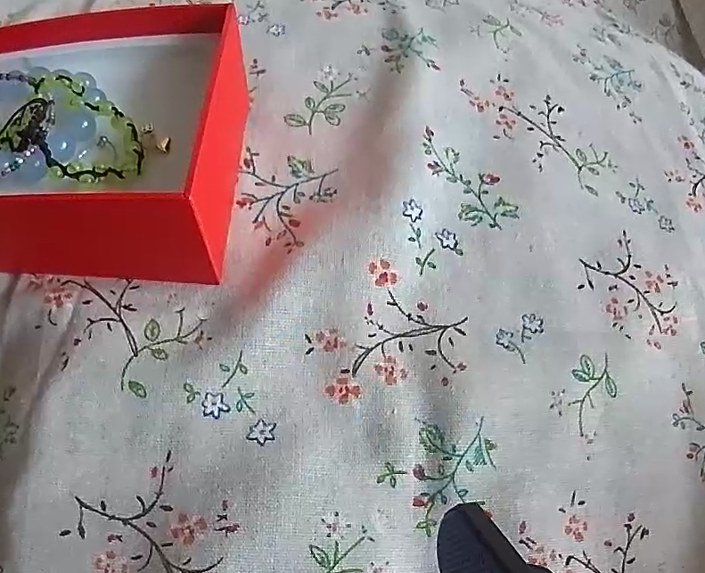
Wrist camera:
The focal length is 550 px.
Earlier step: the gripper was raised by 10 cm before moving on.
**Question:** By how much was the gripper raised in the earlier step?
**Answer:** By 10 cm

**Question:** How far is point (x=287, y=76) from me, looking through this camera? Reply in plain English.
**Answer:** Around 24.9 centimeters.

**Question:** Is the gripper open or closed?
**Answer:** Only one dark fingertip is clearly visible, so it can't be told whether the gripper is open or closed.

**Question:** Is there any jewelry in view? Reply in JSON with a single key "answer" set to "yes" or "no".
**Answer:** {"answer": "yes"}

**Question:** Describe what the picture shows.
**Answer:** An open red box holding beaded jewelry sits on white fabric printed with small flowers and sprigs, with a dark gripper tip at the bottom edge.

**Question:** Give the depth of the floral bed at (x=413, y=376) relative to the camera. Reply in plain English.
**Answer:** Around 19.3 centimeters.

